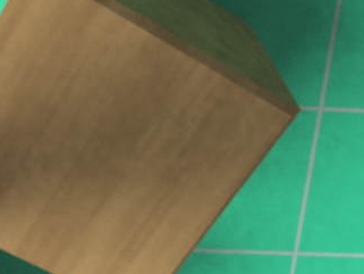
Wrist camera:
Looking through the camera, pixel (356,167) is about 188 mm away.
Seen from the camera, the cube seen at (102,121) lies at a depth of 115 mm.
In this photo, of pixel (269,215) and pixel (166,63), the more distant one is pixel (269,215).
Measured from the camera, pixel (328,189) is 191 mm away.
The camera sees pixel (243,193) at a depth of 189 mm.
